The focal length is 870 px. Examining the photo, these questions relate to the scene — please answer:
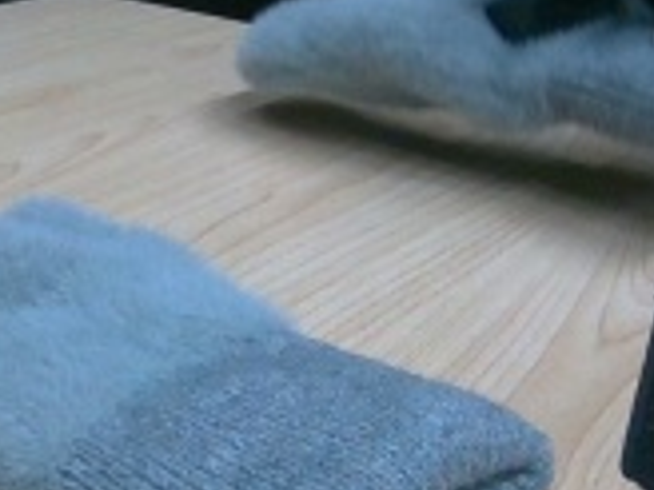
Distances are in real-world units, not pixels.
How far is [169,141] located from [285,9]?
3.01 inches

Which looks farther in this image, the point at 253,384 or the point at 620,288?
the point at 620,288

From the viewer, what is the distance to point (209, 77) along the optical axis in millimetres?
469

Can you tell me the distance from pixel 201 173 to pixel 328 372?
188 millimetres

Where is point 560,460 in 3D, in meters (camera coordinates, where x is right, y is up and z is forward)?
(0.051, -0.049, 0.213)

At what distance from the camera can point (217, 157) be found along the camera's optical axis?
0.366 meters

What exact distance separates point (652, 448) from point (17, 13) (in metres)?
0.567

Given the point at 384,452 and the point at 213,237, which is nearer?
the point at 384,452

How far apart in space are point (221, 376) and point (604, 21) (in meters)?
0.231

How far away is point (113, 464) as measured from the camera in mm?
150

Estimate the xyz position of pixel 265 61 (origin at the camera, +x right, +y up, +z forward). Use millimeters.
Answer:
(-29, 81, 388)

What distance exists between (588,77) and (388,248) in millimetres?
97

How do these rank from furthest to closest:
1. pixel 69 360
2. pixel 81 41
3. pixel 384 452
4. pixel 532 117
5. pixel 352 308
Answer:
pixel 81 41 > pixel 532 117 > pixel 352 308 > pixel 69 360 > pixel 384 452

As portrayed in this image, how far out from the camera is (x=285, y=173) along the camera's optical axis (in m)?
0.355

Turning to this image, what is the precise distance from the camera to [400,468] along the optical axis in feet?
0.486

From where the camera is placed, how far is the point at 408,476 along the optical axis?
0.485 feet

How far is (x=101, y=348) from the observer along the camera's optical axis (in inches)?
7.26

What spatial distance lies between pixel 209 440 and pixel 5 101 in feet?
1.009

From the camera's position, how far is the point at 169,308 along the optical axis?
0.203 meters

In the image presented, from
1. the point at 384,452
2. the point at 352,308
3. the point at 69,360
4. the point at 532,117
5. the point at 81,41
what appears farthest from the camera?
the point at 81,41

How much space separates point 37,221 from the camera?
0.800 feet

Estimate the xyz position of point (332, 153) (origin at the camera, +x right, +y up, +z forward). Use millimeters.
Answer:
(0, 39, 381)

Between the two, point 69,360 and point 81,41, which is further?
point 81,41
